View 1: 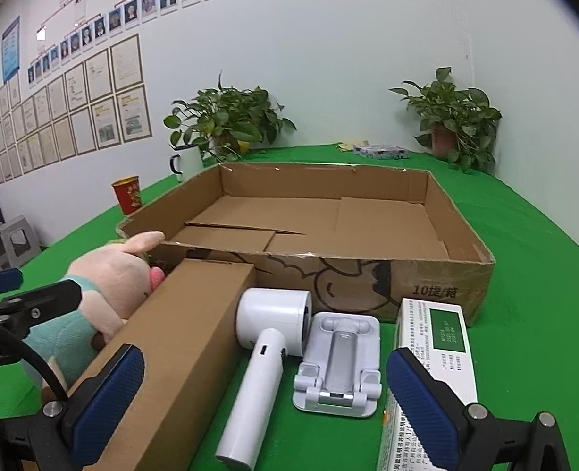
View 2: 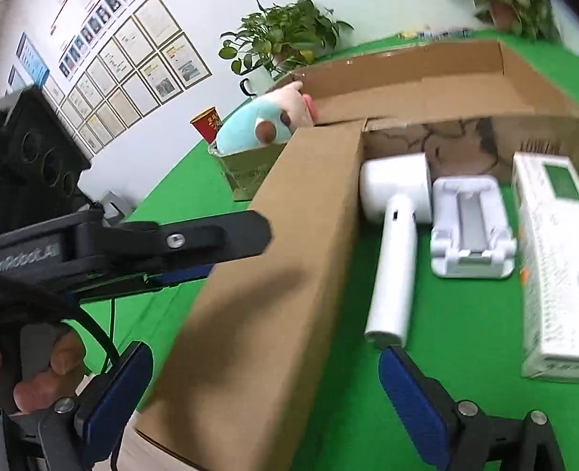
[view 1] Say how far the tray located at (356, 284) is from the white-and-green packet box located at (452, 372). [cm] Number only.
12.0

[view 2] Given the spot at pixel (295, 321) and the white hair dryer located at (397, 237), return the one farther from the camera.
white hair dryer located at (397, 237)

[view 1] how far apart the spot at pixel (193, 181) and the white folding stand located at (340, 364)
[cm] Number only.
43.3

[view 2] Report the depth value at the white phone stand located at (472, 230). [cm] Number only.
18.4

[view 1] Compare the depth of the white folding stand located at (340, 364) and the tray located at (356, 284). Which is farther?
tray

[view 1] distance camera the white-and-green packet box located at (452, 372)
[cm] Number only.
17.1

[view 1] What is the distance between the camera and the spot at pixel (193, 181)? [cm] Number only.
51.9

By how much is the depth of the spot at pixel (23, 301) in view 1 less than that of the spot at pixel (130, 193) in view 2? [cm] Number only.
260.5

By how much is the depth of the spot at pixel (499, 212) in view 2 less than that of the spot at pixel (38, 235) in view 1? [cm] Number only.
197.0

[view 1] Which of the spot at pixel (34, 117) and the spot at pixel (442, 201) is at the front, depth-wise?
spot at pixel (442, 201)

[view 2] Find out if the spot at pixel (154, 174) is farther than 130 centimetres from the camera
yes

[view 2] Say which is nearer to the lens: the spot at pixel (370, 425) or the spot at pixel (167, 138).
spot at pixel (370, 425)

